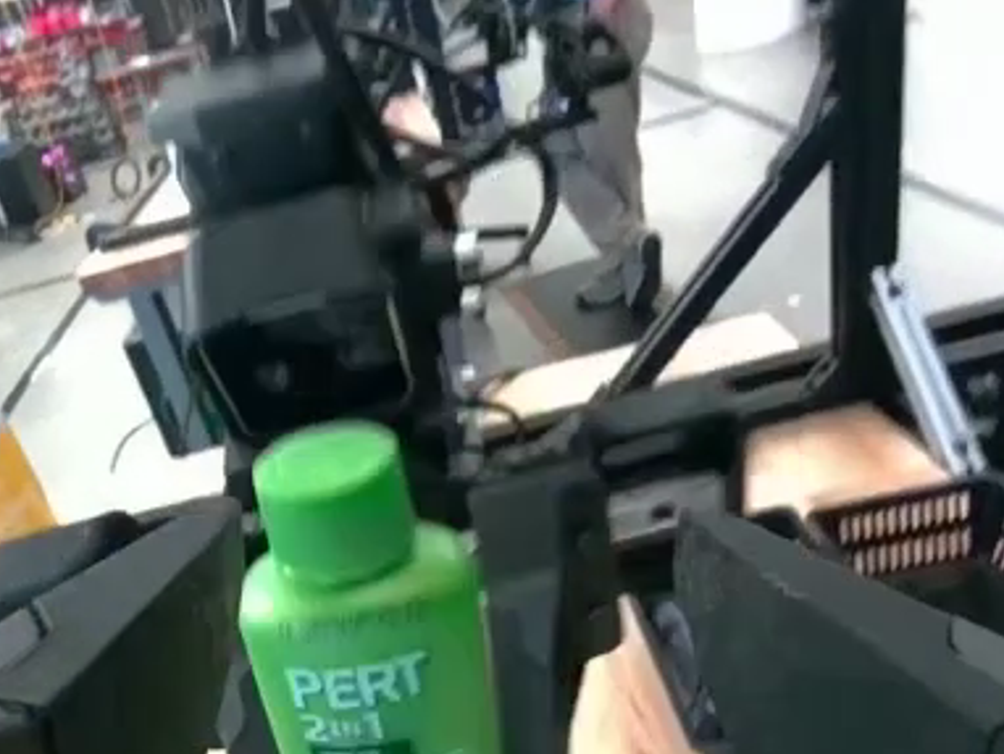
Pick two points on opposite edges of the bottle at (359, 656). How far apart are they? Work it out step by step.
Actual size ≈ 3.8 cm
Edge pixels: (254, 672), (488, 638)
Apparent size = √((488 − 254)² + (672 − 638)²) = 236 px
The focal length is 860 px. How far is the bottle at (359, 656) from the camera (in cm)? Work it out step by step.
Distance = focal length × actual size / apparent size = 860 × 3.8 / 236 = 13.8 cm
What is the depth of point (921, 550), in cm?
50.7
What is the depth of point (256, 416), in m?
0.201
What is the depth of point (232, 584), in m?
0.103
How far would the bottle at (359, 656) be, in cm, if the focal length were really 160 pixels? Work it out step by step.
Distance = focal length × actual size / apparent size = 160 × 3.8 / 236 = 2.6 cm
